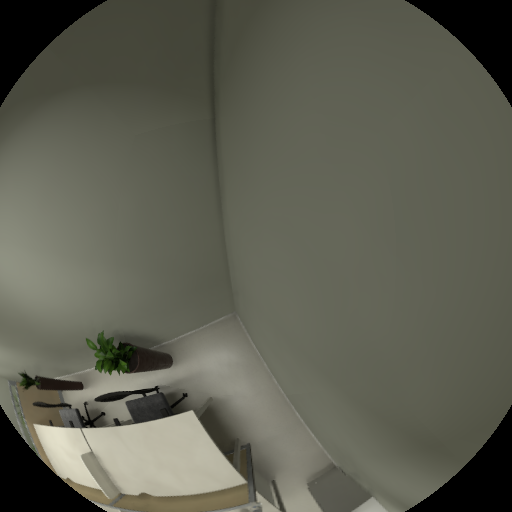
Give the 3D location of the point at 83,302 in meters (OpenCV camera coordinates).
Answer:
(-0.802, 0.216, 0.532)

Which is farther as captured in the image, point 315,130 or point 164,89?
point 164,89

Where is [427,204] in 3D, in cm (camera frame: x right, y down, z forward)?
(12.5, -3.8, 8.3)

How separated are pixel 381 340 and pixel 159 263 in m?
0.747

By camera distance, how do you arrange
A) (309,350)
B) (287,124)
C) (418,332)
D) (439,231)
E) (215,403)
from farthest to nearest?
1. (215,403)
2. (309,350)
3. (287,124)
4. (418,332)
5. (439,231)

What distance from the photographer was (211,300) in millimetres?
1246

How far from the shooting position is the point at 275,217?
11.99 inches

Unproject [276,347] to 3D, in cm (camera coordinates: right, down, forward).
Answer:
(9.3, 41.7, 73.7)

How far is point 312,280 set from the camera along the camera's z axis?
276 mm

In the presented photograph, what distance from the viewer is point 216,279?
3.375 ft

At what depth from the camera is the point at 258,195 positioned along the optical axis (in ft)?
1.073

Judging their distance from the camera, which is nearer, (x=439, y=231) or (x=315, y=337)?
(x=439, y=231)

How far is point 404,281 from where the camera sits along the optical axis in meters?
0.124

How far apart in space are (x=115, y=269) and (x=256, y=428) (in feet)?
6.211

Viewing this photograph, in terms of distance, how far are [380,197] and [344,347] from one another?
24.7 centimetres

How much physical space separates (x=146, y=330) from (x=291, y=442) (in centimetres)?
182.8

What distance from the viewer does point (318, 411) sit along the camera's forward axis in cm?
55.8

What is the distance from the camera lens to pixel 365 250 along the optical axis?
15.9 centimetres

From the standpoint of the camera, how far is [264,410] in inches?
52.09

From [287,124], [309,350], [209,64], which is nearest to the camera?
[287,124]

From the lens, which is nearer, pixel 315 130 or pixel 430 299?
pixel 430 299

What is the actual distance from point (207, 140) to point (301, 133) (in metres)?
0.330

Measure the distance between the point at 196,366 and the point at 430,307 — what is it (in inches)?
77.21
